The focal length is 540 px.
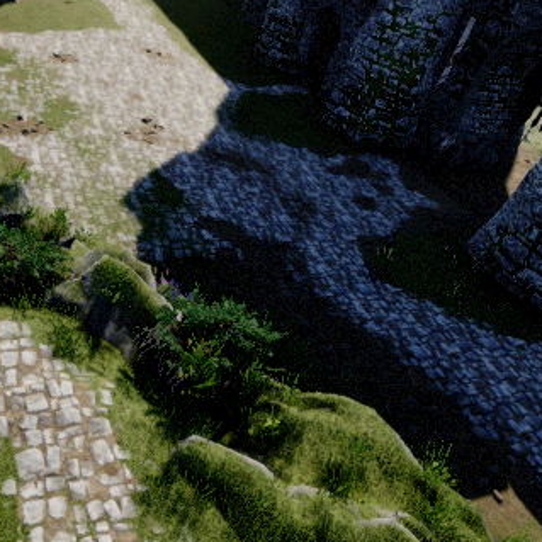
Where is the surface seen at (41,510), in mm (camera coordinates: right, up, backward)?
(-3179, -3338, -6822)

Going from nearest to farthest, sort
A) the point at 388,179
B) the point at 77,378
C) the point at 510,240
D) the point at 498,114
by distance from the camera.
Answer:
1. the point at 77,378
2. the point at 510,240
3. the point at 388,179
4. the point at 498,114

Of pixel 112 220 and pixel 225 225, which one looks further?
pixel 225 225

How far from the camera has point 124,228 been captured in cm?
1615

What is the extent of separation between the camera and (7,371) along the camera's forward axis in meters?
8.29

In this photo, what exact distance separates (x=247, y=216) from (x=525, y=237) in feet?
30.1

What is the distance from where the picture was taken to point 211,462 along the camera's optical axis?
26.6 ft

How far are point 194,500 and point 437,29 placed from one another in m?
23.7

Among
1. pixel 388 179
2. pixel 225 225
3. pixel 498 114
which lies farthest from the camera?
pixel 498 114

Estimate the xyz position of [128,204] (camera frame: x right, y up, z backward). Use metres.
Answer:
(-4.67, 2.07, -17.20)

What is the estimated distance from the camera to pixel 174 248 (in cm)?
1629

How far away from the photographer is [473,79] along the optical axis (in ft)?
88.2

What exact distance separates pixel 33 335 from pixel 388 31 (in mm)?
22107

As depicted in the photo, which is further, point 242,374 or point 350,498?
point 242,374

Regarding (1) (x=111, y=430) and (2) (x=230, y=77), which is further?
(2) (x=230, y=77)

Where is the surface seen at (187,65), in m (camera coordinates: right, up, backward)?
(-4.57, 10.51, -29.08)

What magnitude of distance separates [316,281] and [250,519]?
10512 millimetres

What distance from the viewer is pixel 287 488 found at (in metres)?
8.59

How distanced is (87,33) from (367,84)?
14.7 meters

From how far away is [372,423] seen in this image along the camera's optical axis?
31.8 feet

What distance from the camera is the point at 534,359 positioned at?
17.9 m

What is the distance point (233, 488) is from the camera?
7.92 m

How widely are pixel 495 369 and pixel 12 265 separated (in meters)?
13.5
